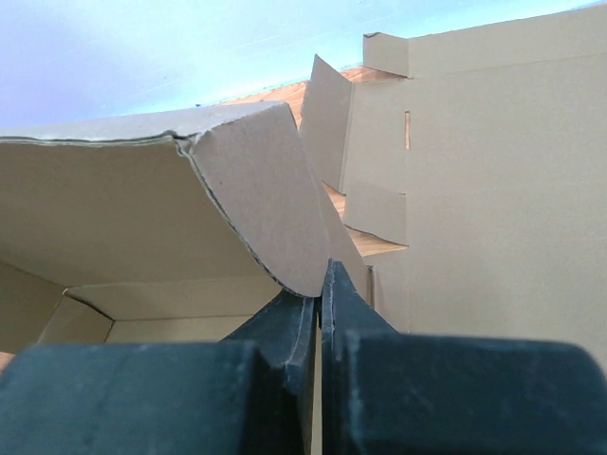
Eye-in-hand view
[request] Which is nearest the camera out of the spot at (561, 326) and the spot at (101, 366)?
[reply] the spot at (101, 366)
[request] Less than 300 millimetres between the lens and the spot at (413, 128)? True or false?
[reply] false
[request] Please identify which of the spot at (17, 280) and the spot at (54, 431) is nearest the camera.
[reply] the spot at (54, 431)
[request] Depth reading at the spot at (72, 111)?
[reply] about 603 millimetres
[request] Looking at this photo, what's the depth of the spot at (440, 181)?
[reply] about 380 millimetres
[request] Checking: how far is the spot at (413, 128) from the spot at (17, 280)?
[reply] about 379 millimetres
[request] I'm wondering how far the spot at (440, 181) is from the spot at (72, 111).
[reply] about 533 millimetres
